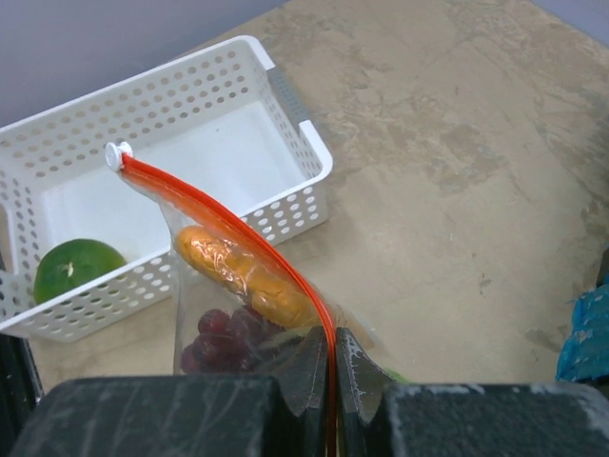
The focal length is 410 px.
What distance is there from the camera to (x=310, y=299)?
0.487 ft

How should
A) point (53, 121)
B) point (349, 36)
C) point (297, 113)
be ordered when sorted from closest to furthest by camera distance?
point (297, 113) < point (53, 121) < point (349, 36)

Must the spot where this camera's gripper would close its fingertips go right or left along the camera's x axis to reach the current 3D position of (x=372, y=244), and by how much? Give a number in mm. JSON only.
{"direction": "right", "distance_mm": 56}

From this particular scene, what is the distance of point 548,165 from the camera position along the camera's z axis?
40.7cm

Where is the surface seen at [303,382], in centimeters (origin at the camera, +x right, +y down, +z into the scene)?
(0.0, 3.3, 8.8)

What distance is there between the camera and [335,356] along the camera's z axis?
11.0 centimetres

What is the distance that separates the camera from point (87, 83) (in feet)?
1.858

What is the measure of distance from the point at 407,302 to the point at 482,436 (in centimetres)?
34.4

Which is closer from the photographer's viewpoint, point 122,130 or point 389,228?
point 389,228

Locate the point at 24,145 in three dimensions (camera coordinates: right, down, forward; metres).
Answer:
(-0.280, -0.083, 0.435)

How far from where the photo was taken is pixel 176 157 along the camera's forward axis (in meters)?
0.479

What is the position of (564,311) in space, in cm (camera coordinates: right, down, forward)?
(22.4, 7.2, 33.5)

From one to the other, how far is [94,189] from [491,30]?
51.9cm

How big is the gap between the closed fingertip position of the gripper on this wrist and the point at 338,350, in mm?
32

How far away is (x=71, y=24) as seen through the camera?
0.509 meters

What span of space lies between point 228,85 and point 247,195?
133mm

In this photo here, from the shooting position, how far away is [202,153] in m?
0.477

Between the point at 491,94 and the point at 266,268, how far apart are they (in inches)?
16.22

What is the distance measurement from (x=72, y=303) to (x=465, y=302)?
323 millimetres

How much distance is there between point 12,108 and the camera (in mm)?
545

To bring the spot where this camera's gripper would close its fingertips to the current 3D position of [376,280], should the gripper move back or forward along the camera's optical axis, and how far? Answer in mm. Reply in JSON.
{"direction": "forward", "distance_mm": 230}

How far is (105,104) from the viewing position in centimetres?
43.4

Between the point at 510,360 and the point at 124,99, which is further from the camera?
the point at 124,99

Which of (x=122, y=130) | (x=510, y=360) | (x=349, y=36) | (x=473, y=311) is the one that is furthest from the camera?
(x=349, y=36)

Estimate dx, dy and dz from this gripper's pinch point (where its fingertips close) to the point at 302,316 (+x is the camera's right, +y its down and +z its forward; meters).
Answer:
(-0.011, -0.004, 0.012)

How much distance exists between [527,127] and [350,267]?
0.254 metres
